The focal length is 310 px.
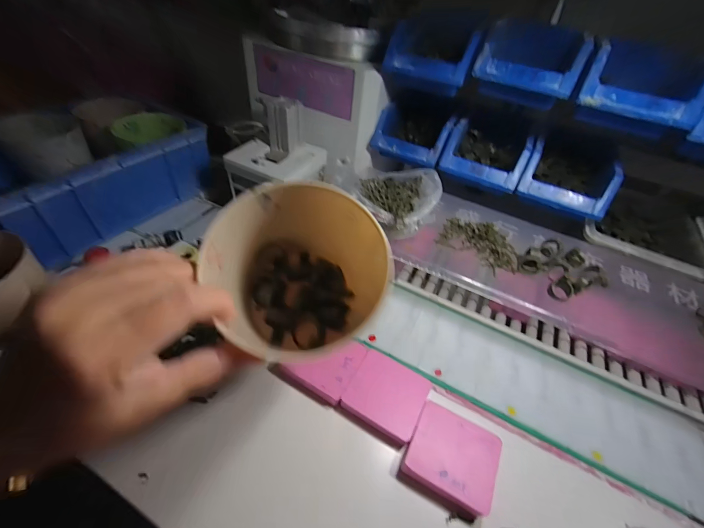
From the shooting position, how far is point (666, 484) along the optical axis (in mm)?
343

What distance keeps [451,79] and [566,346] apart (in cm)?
42.4

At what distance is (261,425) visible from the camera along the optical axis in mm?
357

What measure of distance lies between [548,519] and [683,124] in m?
0.46

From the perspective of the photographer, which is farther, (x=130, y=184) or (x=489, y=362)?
(x=130, y=184)

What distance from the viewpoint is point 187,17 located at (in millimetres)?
844

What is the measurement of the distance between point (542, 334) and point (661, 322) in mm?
134

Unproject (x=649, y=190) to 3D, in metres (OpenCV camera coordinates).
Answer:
(0.548, -0.136, 0.576)

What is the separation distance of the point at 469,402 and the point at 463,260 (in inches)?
9.14

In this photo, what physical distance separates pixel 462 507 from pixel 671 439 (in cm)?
27.8

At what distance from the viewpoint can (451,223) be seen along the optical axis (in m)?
0.47

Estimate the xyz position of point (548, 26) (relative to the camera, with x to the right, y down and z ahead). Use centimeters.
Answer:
(31.0, -37.5, 49.3)

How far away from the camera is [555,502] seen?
32.9cm

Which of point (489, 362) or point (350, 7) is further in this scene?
point (350, 7)

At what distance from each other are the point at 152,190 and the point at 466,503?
0.63m

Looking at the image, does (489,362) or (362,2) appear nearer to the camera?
(489,362)

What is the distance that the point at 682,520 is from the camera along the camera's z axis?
324mm

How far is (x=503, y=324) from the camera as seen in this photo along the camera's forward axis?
1.583ft

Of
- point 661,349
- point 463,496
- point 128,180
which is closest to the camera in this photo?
point 463,496

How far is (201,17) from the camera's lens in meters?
0.84

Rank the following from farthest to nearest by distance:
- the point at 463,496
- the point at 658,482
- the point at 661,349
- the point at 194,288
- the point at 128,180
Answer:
the point at 128,180 > the point at 661,349 > the point at 658,482 > the point at 463,496 > the point at 194,288

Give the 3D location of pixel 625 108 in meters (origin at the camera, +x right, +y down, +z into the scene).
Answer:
(0.328, -0.187, 0.376)

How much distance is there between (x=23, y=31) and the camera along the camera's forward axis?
2.951ft
